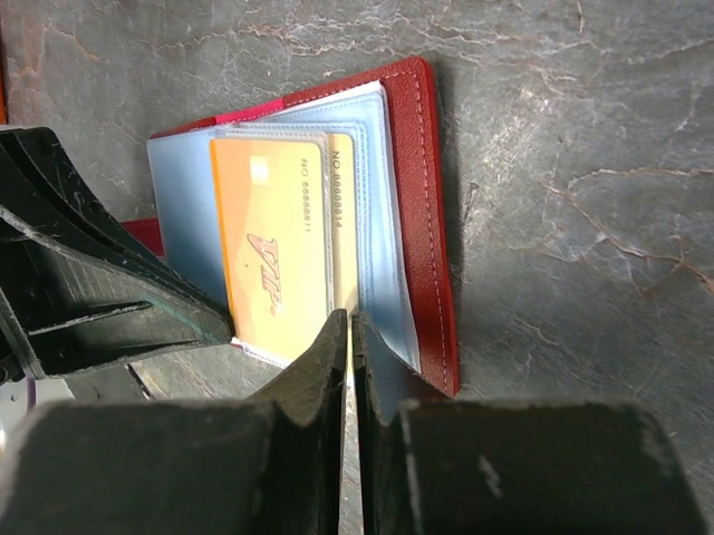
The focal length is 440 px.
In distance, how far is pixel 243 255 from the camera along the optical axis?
17.5 centimetres

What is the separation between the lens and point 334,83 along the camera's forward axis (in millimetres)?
137

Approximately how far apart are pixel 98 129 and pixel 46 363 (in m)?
0.15

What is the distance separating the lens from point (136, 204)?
9.87 inches

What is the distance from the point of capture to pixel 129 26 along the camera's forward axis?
21.5 centimetres

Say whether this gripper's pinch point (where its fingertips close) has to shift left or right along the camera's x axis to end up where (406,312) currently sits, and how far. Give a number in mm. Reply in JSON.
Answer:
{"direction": "right", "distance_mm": 18}

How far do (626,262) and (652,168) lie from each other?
0.02 meters

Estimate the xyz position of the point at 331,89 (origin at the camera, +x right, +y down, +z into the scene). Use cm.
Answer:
(-0.7, -5.6, 13.7)

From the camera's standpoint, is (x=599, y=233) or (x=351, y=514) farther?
(x=351, y=514)

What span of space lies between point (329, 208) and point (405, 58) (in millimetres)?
50

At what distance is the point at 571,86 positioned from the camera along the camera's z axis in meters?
0.10

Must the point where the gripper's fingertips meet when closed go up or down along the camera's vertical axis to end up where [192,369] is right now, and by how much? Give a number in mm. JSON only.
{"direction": "down", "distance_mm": 40}

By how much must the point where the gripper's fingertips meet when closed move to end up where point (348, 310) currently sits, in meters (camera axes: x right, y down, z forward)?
(0.000, -0.003, 0.002)

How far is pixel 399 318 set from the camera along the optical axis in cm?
14.0

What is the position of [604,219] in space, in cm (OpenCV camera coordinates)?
(6.0, -1.2, 10.5)

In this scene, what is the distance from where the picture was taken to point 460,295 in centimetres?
13.3

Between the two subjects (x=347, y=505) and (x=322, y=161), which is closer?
(x=347, y=505)

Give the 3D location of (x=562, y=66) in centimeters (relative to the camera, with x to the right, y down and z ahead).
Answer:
(4.9, -4.8, 10.3)

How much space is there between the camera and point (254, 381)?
21.4 cm

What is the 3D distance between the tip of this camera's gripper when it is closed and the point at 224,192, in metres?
0.07

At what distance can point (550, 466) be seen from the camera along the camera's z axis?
0.03m

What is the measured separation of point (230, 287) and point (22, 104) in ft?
0.94

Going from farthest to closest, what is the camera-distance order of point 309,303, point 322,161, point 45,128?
point 45,128 > point 309,303 > point 322,161

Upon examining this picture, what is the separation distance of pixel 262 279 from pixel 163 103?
0.11m

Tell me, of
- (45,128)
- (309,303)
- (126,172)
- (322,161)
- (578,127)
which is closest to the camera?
(578,127)

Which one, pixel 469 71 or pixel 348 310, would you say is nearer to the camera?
pixel 469 71

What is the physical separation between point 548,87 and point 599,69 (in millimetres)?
11
